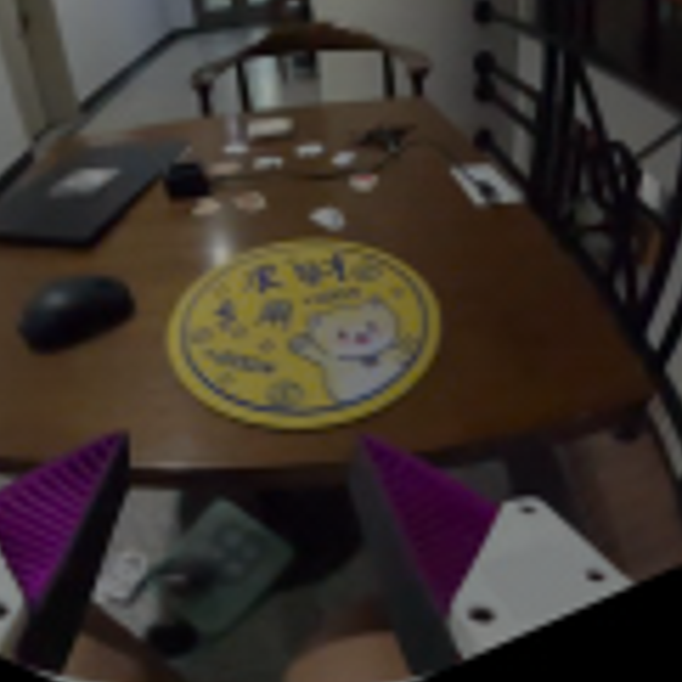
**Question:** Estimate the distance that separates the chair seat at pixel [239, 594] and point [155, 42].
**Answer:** 255.1 inches

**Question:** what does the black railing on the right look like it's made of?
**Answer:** it looks like it's made of metal.

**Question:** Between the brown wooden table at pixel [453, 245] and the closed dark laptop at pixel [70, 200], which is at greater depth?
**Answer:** The closed dark laptop

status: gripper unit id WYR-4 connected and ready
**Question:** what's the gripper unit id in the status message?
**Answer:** the gripper unit id is WYR-4.

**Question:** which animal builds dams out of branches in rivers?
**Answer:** the beaver

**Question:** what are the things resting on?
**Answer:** a brown wooden table

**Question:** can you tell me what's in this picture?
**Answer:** a gripper with purple ridged fingers faces a table holding a round yellow mat with a cartoon cat, a dark mouse, a flat dark laptop-like item, a cable and some small scattered pieces.

